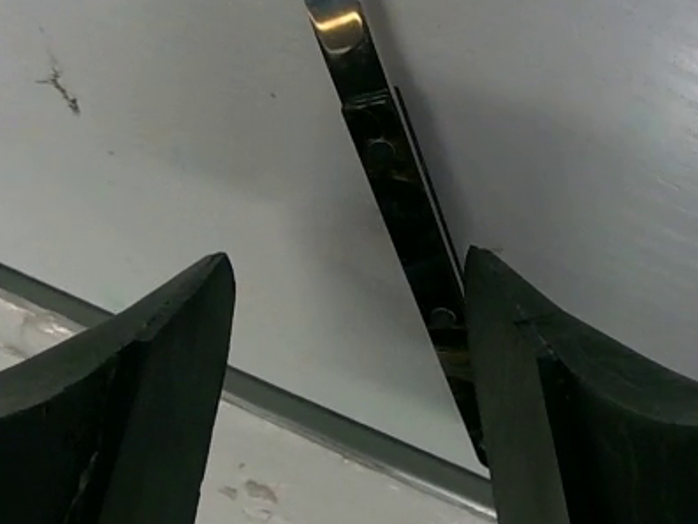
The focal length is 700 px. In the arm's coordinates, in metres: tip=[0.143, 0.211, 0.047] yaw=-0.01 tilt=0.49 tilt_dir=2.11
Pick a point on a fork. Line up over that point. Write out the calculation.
Fork: at (334, 30)
Going straight down, the gripper lands at: (374, 218)
Error right in the picture ~ -0.005 m
Error up in the picture ~ 0.047 m
Picture right, in the arm's axes = (cos(yaw), sin(yaw)) = (cos(-0.01), sin(-0.01)) = (1.000, -0.010)
Picture up, in the arm's axes = (-sin(yaw), cos(yaw)) = (0.010, 1.000)
Move = error right * picture right + error up * picture up = -0.005 * (1.000, -0.010) + 0.047 * (0.010, 1.000) = (-0.005, 0.047) m
New position = tip + move = (0.143, 0.211) + (-0.005, 0.047) = (0.138, 0.258) m
Length of the move = sqrt((-0.005)**2 + 0.047**2) = 0.047 m
Already lined up (within 0.02 m)? 0.047 >= 0.02, so no
